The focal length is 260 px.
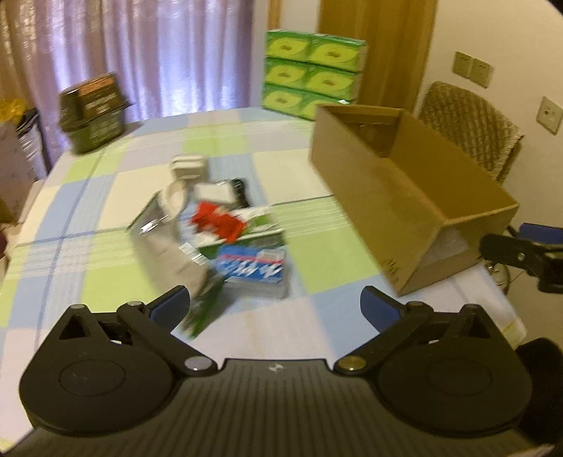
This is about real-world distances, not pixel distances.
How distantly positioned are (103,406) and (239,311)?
0.25 m

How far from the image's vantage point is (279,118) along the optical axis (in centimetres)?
69.7

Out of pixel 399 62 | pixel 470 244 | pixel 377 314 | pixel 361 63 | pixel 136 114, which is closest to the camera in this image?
pixel 377 314

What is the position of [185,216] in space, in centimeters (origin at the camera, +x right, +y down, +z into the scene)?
(-14.6, -1.5, 38.9)

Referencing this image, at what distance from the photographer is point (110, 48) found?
928mm

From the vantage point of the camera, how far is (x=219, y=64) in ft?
4.19

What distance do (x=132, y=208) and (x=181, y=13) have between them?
129.1 centimetres

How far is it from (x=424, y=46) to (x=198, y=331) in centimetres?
114.1

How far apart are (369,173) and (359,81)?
1.440ft

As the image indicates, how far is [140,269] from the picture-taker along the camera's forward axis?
0.31 meters

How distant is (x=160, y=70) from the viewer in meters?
1.18

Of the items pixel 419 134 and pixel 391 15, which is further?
pixel 391 15

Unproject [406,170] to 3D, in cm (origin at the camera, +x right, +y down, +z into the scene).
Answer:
(28.0, -12.4, 52.5)

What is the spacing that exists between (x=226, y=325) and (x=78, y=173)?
1.604 ft

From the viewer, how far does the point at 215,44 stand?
1.18 meters

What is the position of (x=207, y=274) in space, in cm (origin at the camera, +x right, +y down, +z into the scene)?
(-7.2, 4.9, 25.3)

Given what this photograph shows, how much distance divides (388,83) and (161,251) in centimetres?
95.7

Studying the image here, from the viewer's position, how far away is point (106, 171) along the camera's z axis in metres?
0.46

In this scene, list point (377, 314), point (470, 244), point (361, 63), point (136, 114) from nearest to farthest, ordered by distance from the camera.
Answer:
point (377, 314)
point (470, 244)
point (361, 63)
point (136, 114)

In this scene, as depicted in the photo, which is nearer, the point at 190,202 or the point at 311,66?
the point at 190,202

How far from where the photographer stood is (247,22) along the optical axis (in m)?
1.13

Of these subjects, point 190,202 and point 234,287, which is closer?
point 234,287

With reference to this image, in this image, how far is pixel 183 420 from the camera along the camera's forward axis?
40 millimetres
